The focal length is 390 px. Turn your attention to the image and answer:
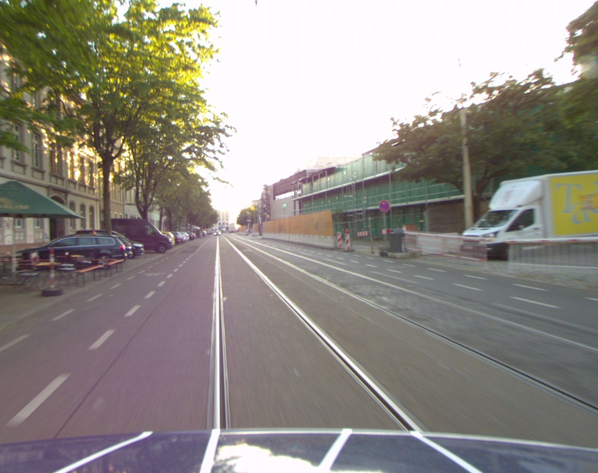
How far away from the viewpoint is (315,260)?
64.8 ft

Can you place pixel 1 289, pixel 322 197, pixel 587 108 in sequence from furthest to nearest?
1. pixel 322 197
2. pixel 587 108
3. pixel 1 289

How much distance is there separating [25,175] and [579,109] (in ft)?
76.8

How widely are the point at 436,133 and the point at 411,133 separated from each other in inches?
60.4

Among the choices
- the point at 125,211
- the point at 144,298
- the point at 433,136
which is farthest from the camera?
the point at 125,211

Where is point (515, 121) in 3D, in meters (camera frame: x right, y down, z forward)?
(9.34, -5.22, 20.12)

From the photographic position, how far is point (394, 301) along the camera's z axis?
9055 mm

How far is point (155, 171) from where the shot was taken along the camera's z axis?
26.3m

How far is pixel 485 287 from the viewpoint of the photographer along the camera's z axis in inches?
456

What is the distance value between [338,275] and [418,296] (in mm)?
4404

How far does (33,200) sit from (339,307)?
8.96 meters

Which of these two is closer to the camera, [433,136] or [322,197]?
[433,136]

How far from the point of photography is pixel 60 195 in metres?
23.0

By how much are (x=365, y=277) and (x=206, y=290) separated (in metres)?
5.47

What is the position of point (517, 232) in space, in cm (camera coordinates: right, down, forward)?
(815, -17, 1741)

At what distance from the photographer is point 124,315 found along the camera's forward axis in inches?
287

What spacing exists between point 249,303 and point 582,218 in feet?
50.4

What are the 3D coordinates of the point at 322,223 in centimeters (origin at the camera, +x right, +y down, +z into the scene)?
(149, -111, 3344)

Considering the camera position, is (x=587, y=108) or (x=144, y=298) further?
(x=587, y=108)

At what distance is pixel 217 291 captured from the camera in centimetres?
1013

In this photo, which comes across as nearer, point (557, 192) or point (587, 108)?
point (587, 108)

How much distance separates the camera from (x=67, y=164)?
24077 mm

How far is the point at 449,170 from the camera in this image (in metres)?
23.1
